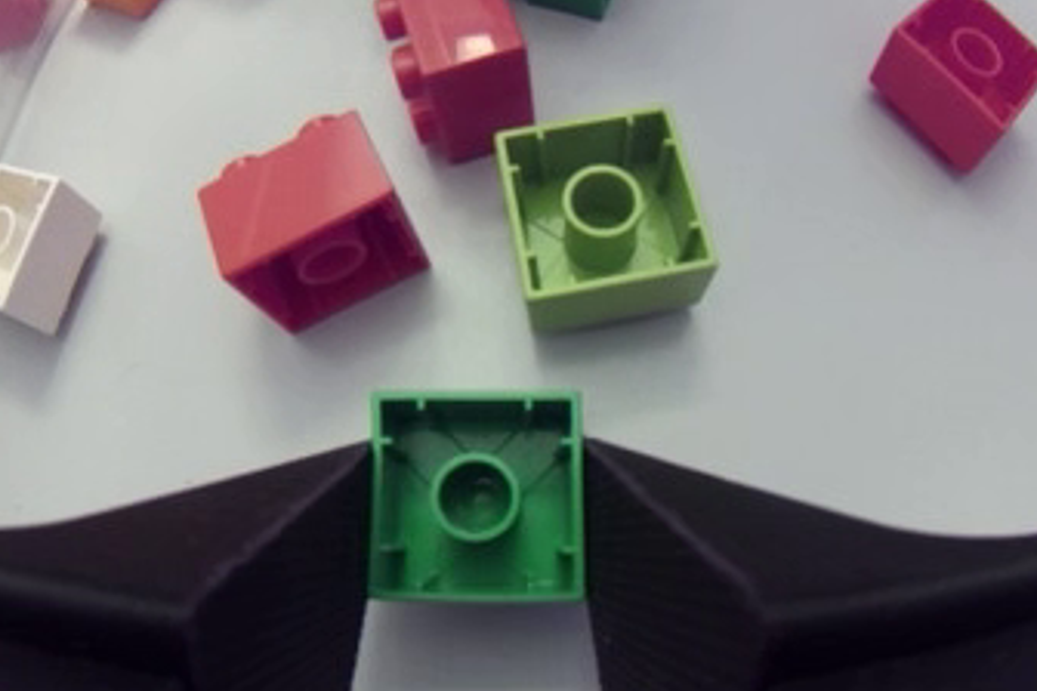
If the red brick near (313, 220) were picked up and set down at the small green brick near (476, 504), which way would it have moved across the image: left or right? right
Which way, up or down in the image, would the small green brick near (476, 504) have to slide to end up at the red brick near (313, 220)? up
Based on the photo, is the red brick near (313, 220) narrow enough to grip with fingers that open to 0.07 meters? yes
